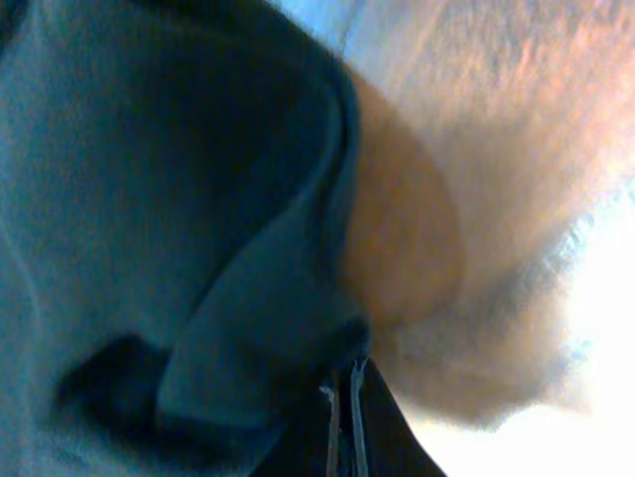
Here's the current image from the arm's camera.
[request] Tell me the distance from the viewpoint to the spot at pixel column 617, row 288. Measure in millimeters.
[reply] 77 millimeters
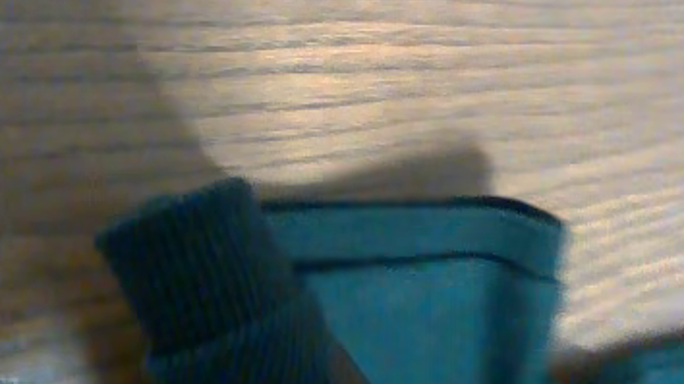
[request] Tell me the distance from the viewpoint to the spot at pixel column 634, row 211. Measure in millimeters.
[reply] 231 millimeters
